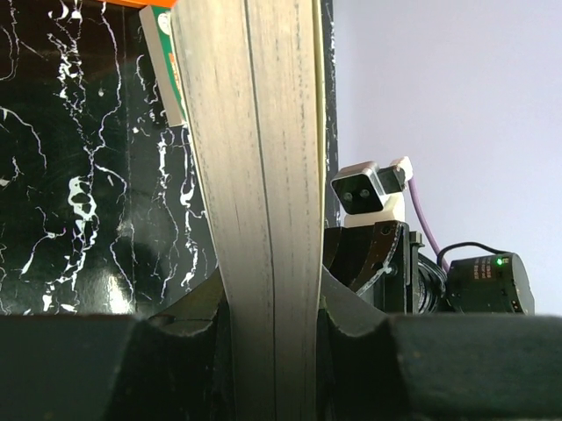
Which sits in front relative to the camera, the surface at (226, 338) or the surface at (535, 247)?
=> the surface at (226, 338)
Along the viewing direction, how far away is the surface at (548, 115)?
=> about 591 millimeters
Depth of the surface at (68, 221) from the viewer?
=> about 324 millimeters
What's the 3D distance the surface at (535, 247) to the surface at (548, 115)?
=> about 235 millimeters
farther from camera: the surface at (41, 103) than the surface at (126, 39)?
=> no
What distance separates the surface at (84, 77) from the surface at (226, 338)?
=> about 351 millimeters
